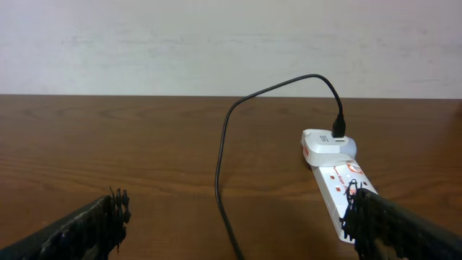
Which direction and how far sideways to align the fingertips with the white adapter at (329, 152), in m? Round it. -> From here, 0.14 m to the right.
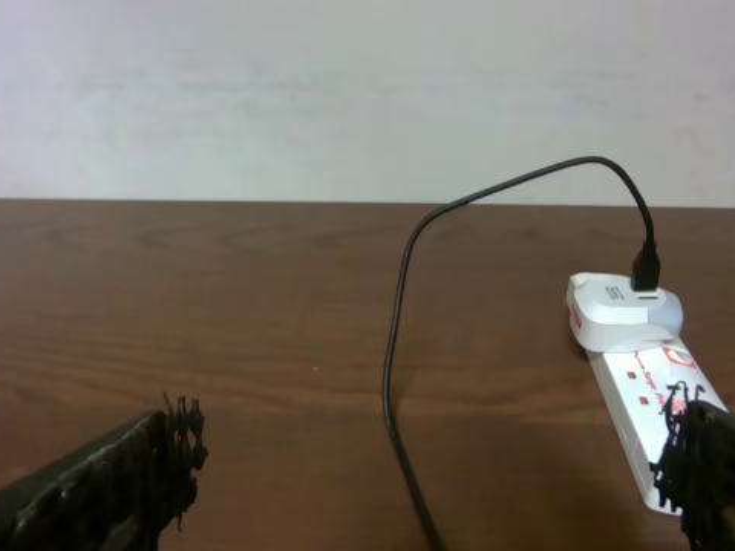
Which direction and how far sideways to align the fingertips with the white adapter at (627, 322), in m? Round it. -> From here, 0.14 m to the right.
